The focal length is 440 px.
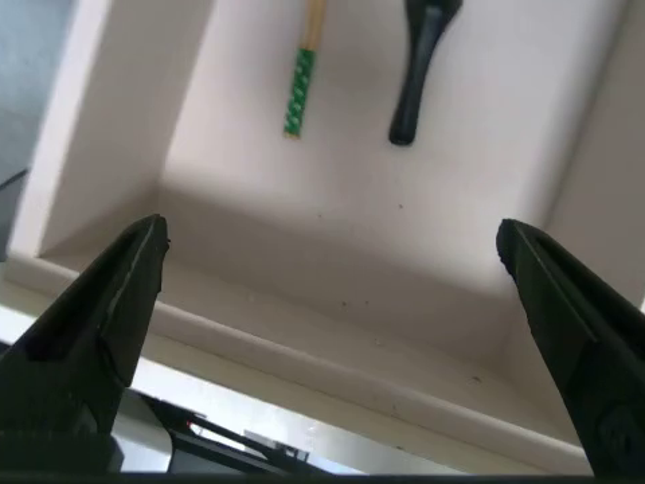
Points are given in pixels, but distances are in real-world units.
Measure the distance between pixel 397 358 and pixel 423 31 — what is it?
0.262m

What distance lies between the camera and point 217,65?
0.371m

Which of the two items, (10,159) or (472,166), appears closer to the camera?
(472,166)

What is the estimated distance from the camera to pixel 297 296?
0.382 m

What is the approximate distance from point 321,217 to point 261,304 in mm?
94

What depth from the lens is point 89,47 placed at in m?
0.234

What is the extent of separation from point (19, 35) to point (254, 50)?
2.337ft

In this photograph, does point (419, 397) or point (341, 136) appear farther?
point (341, 136)

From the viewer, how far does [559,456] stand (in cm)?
25.3

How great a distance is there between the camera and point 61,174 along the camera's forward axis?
242 millimetres

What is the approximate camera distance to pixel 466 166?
38.1cm

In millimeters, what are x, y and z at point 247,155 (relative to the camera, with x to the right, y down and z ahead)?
(-66, -76, 378)

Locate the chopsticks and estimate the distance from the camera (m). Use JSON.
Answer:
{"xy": [304, 81], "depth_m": 0.370}

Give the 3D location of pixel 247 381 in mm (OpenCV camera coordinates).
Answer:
(-42, 77, 241)

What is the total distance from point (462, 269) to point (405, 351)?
0.093m

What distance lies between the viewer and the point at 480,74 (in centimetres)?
38.0

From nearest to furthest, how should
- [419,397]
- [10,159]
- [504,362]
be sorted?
[419,397]
[504,362]
[10,159]

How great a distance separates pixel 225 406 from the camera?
0.745 feet
